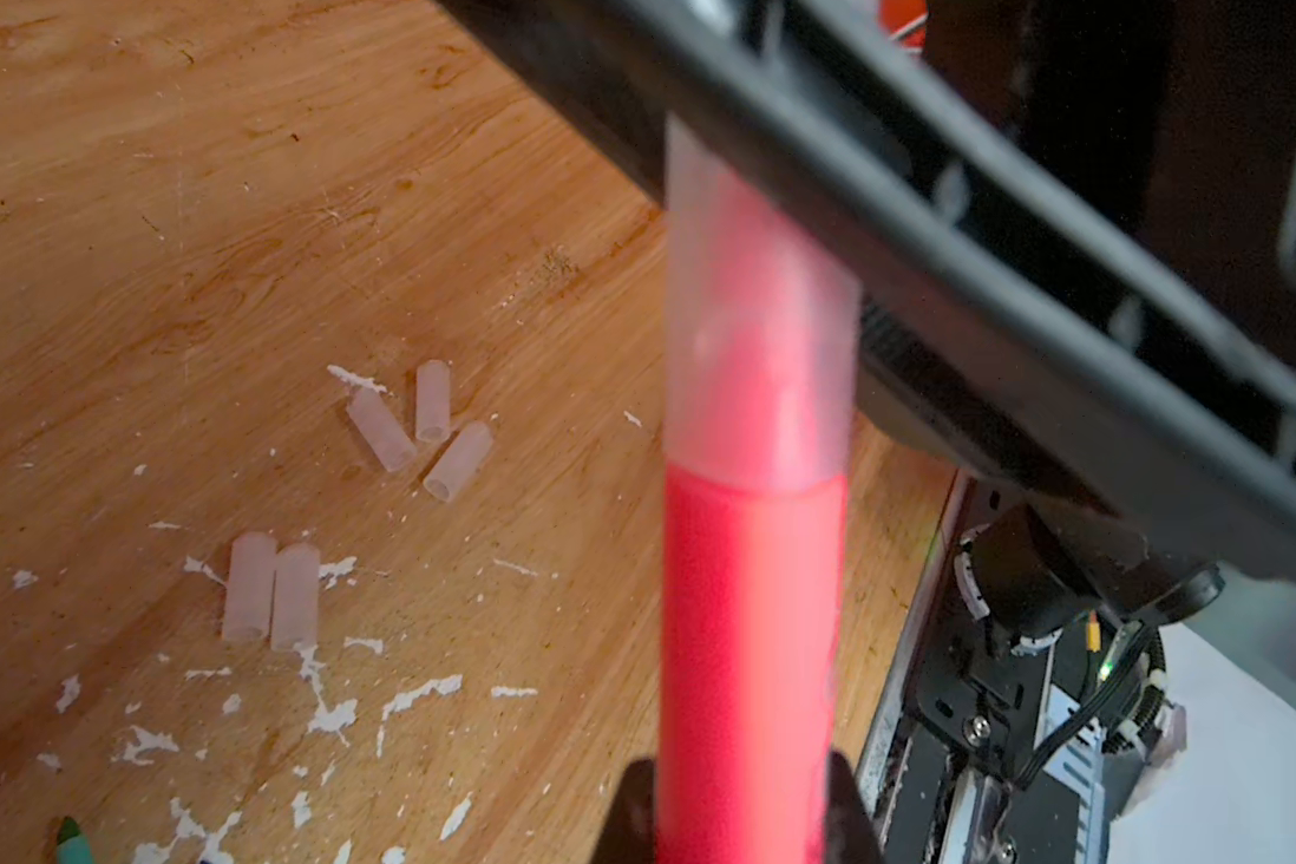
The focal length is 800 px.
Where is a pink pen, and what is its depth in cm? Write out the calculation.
Location: (750, 643)
Endpoints: (663, 600), (838, 603)
Span in the image = sqrt((838 - 663)^2 + (603 - 600)^2) = 175 px
Physical span: about 1.6 cm
Depth = focal length * physical span / span in the image = 800 * 1.6 / 175 = 7.3 cm
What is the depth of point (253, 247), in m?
0.404
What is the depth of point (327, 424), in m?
0.364
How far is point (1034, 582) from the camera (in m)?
0.414
